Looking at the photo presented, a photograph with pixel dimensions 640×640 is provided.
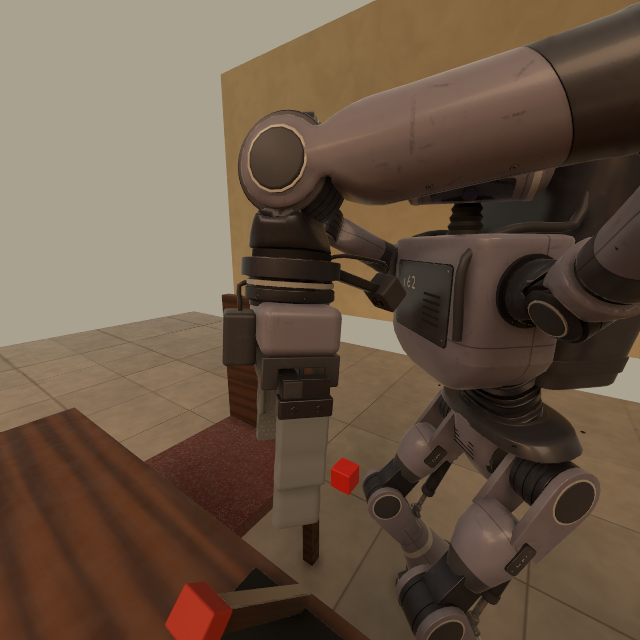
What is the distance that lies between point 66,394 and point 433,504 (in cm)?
268.8

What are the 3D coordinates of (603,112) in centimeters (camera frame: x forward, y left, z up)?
(14.6, -13.2, 9.6)

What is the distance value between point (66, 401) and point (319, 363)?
9.513 ft

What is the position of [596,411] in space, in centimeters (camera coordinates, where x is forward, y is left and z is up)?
(220.2, -193.8, -64.1)

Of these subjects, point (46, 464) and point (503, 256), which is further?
point (46, 464)

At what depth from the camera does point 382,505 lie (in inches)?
35.44

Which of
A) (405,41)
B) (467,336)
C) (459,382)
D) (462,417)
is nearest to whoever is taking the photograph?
(467,336)

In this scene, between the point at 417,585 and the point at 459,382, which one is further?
the point at 417,585

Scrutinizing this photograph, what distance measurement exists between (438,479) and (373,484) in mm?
196

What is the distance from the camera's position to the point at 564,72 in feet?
0.472

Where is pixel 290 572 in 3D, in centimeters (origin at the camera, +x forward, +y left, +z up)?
(111.6, 10.5, -89.6)

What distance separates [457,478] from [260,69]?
21.179 ft

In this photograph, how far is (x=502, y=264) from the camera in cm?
47.7

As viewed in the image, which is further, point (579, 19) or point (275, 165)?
point (579, 19)

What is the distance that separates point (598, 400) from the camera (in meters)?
2.359

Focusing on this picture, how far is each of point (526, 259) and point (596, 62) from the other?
38.4 centimetres

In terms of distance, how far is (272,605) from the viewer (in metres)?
0.275

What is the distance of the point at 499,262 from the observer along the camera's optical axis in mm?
476

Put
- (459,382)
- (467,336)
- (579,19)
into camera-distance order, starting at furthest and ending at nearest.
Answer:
(579,19) > (459,382) > (467,336)

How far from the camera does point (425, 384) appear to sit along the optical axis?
2623 mm

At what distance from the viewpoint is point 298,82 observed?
16.127ft

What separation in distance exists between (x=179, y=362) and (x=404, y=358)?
225.6 cm

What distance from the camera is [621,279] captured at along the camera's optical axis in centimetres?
30.0
